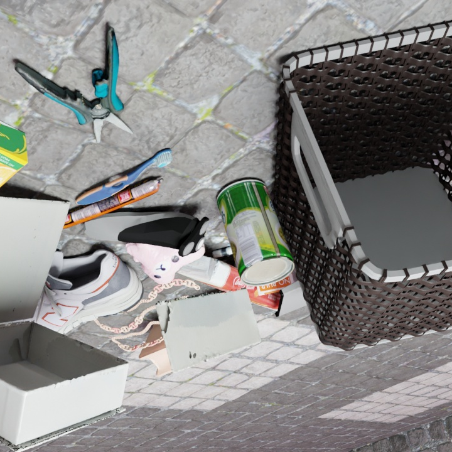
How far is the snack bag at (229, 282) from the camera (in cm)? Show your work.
Edges: (181, 267), (279, 304)
Real size ≈ 16.1 cm
Apparent size = √((279 − 181)² + (304 − 267)²) = 105 px
Focal length ≈ 580 px
Distance = focal length × real size / apparent size = 580 × 16.1 / 105 = 88.9 cm
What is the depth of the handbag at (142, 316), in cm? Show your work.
Edges: (192, 281), (156, 375)
Real size ≈ 16.4 cm
Apparent size = √((192 − 156)² + (375 − 281)²) = 101 px
Distance = focal length × real size / apparent size = 580 × 16.4 / 101 = 94.2 cm
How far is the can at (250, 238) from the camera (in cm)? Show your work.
Edges: (235, 180), (273, 283)
Real size ≈ 13.6 cm
Apparent size = √((273 − 235)² + (283 − 180)²) = 110 px
Distance = focal length × real size / apparent size = 580 × 13.6 / 110 = 71.7 cm
